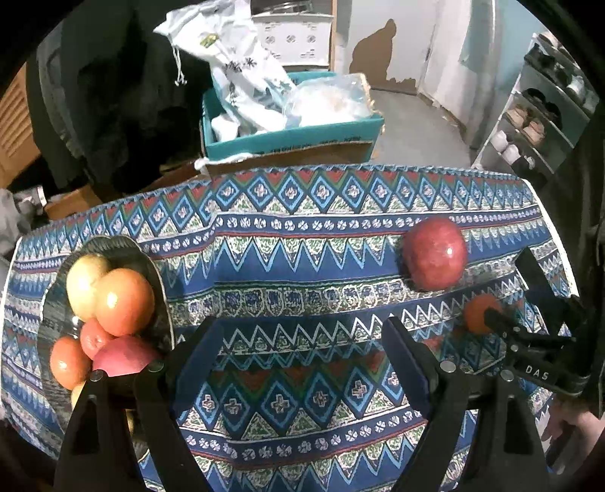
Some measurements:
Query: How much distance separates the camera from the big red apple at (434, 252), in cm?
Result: 18.1 centimetres
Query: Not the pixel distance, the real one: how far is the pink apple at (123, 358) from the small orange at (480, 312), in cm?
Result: 32.8 centimetres
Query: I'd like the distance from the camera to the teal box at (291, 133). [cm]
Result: 36.6 centimetres
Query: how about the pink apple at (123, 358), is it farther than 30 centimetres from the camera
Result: no
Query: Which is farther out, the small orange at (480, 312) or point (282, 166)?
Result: point (282, 166)
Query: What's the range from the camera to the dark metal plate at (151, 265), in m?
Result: 0.174 metres
